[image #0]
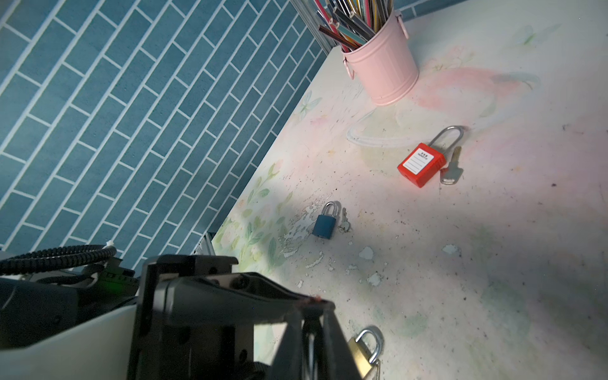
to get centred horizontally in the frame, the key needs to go left.
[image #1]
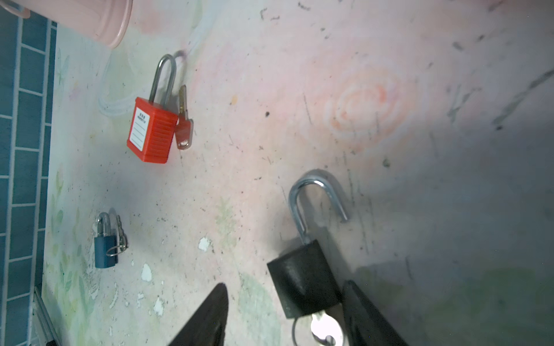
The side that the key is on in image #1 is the left.
